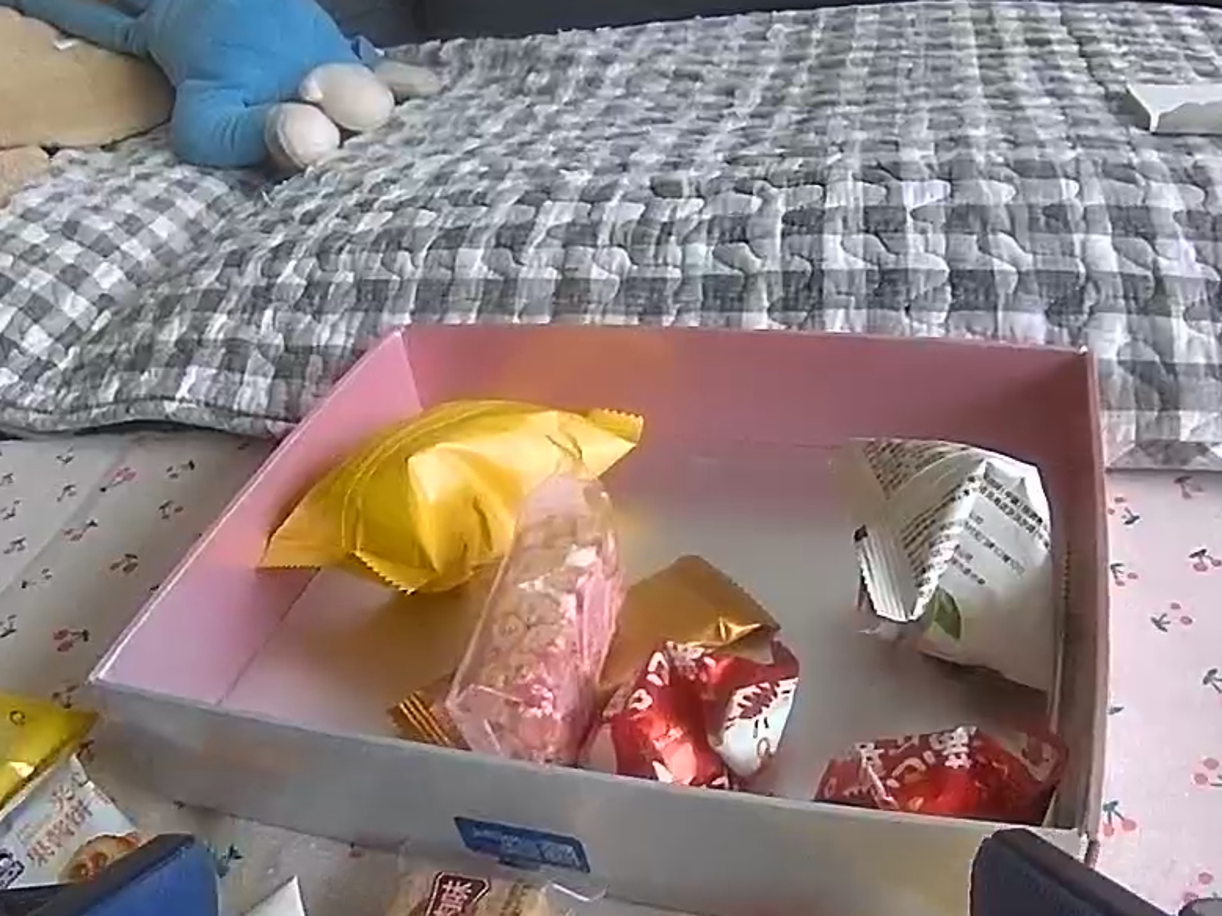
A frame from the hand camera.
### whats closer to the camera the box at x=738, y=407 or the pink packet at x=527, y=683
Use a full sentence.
For the box at x=738, y=407 versus the pink packet at x=527, y=683, closer to the camera is the pink packet.

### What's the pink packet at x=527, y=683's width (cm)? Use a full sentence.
Side to side, the width of the pink packet at x=527, y=683 is about 3.2 cm.

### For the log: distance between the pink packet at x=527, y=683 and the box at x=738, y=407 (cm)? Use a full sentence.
The estimated distance from the box at x=738, y=407 to the pink packet at x=527, y=683 is 17.2 cm.

